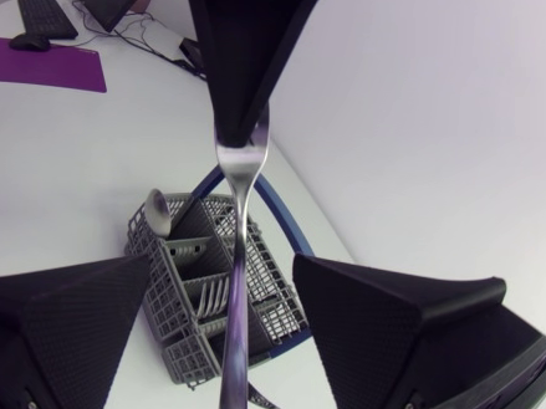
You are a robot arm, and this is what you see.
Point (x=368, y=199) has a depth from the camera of 77.4 cm.
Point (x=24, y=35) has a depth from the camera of 41.3 cm.
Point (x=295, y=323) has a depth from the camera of 32.1 cm.
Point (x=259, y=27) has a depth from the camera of 7.9 cm.
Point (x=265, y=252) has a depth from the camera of 37.4 cm.
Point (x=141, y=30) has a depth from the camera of 96.5 cm.
